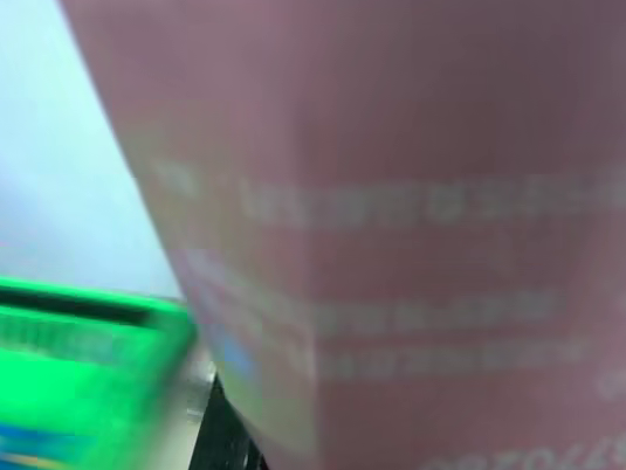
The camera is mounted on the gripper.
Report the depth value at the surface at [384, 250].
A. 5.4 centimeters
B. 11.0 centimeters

B

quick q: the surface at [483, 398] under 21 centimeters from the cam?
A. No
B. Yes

B

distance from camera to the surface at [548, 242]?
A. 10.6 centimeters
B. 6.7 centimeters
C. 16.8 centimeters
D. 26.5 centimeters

A

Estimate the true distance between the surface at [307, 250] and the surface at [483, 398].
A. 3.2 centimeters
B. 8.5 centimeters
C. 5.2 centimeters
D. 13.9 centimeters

C

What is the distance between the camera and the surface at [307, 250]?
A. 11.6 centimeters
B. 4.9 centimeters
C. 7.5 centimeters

A

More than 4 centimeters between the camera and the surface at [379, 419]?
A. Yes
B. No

A

